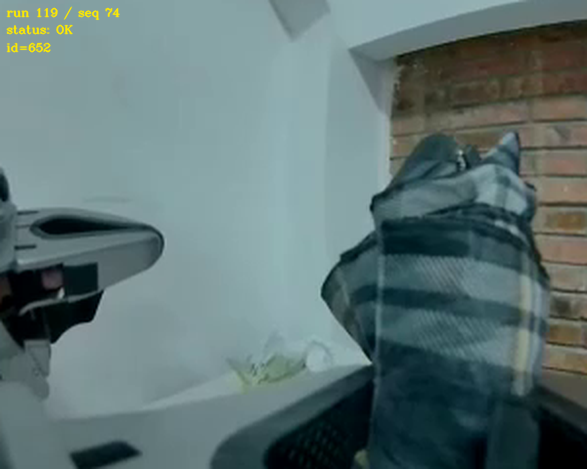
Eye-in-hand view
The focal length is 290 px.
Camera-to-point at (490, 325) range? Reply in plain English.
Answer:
It's about 6.5cm away.
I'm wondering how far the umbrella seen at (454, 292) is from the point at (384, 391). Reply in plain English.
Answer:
4.0cm or so.
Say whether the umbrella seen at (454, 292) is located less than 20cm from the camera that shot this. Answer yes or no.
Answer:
yes
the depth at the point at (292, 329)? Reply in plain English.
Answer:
Estimated at 74.9cm.
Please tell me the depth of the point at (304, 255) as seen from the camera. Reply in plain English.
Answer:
Approximately 68.7cm.
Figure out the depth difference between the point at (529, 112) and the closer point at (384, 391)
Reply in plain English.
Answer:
Something like 34.9cm.
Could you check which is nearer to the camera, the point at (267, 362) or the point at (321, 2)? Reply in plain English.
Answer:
The point at (267, 362) is nearer.
